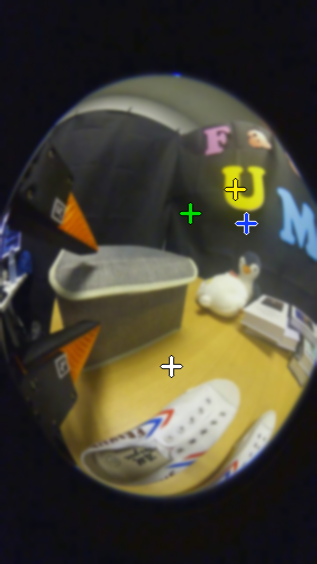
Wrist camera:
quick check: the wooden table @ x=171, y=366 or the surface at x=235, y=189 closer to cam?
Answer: the wooden table @ x=171, y=366
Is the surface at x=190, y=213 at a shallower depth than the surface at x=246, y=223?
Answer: nope
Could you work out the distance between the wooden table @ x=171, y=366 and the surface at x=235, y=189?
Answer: 0.878 meters
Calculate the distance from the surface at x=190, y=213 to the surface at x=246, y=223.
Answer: 0.458 meters
